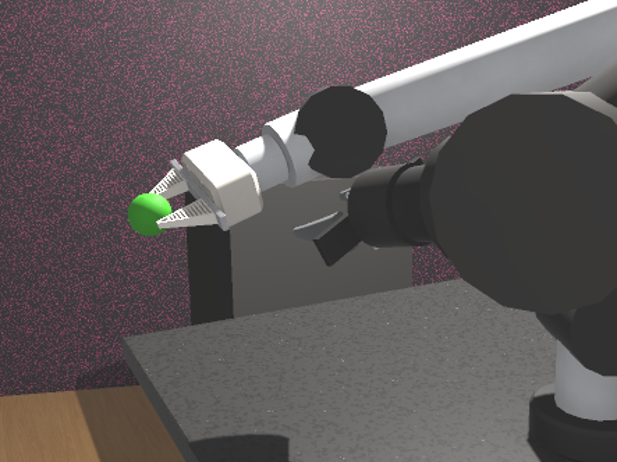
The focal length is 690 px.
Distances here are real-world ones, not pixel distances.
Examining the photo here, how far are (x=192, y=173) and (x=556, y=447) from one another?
0.43m

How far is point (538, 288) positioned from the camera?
32.5 cm

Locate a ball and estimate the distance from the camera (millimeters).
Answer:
(148, 213), 622 millimeters

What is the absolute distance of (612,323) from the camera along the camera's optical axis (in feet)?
2.04

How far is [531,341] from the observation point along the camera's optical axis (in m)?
0.95

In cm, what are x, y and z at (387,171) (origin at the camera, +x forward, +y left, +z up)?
(45.6, -5.3, 3.9)

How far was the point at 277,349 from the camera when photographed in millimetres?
948

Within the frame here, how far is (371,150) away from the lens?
0.66 metres

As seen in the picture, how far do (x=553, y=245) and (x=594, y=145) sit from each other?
0.161 feet

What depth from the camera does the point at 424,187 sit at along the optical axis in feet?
1.30

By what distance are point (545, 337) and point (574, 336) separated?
1.179ft

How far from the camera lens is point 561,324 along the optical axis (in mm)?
640

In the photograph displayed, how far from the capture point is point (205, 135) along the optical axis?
281.8 centimetres

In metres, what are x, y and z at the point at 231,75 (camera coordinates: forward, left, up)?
(2.783, 0.310, 0.630)
